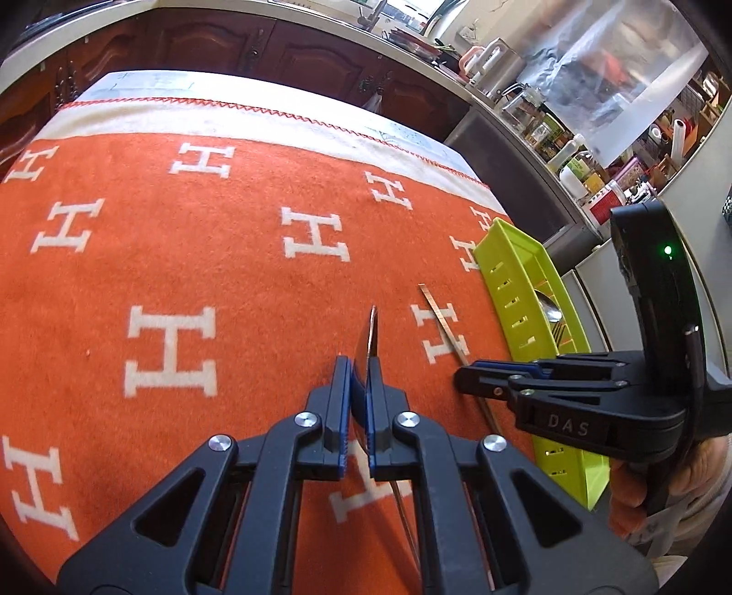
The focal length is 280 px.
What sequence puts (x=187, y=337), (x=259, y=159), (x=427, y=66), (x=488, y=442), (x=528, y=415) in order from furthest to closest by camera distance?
(x=427, y=66) → (x=259, y=159) → (x=187, y=337) → (x=528, y=415) → (x=488, y=442)

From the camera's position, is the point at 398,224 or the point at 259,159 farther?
the point at 398,224

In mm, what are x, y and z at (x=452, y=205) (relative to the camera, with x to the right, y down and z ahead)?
(118, -103, 328)

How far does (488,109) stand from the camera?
789 mm

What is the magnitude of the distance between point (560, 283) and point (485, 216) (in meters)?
0.148

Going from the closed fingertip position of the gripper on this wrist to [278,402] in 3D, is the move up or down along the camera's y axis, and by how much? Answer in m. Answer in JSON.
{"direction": "down", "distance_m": 0.019}

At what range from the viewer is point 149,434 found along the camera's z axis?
0.272 ft

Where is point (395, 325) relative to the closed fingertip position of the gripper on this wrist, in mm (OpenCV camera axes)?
(24, -11, 49)

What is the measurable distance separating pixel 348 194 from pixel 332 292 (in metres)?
0.103

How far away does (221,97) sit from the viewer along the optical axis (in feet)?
0.784

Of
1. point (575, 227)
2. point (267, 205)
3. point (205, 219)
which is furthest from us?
point (575, 227)

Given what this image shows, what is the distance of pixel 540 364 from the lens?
0.511 feet

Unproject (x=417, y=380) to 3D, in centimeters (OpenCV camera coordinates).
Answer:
(3.7, 5.7, 16.5)

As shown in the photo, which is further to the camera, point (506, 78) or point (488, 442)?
point (506, 78)

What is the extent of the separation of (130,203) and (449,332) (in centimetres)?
23.8

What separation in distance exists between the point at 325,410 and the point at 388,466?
28mm

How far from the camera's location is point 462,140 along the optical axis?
0.896 m

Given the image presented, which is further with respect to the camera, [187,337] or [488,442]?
[187,337]

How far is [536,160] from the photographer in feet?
2.109

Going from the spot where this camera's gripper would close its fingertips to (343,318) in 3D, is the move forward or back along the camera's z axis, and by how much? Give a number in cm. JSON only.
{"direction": "forward", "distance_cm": 3.4}

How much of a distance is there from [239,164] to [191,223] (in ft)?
0.243

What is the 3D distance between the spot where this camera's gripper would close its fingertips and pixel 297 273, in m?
0.066

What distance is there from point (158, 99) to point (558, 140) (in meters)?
1.195

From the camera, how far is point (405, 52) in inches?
26.06

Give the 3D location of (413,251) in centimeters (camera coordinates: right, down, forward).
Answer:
(4.7, -3.0, 23.3)

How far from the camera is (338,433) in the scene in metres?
0.074

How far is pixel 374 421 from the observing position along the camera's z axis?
0.078 meters
